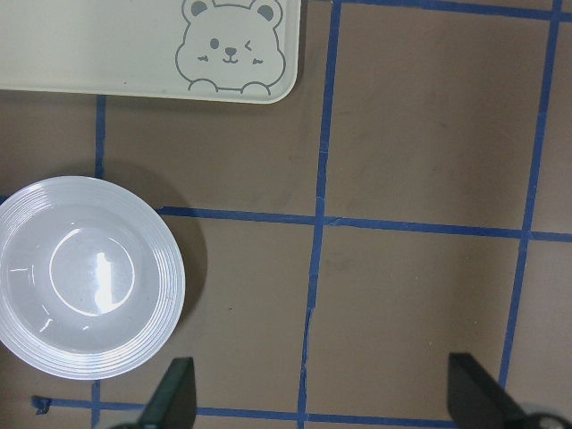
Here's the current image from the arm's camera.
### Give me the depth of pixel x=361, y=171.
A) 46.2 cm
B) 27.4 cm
A

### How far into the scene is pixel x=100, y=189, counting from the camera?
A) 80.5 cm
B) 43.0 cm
B

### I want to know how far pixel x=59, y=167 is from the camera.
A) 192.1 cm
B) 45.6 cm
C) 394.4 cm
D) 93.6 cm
B

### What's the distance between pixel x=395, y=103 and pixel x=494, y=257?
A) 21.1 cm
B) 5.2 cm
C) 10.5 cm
A

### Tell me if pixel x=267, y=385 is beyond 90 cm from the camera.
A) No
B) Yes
A

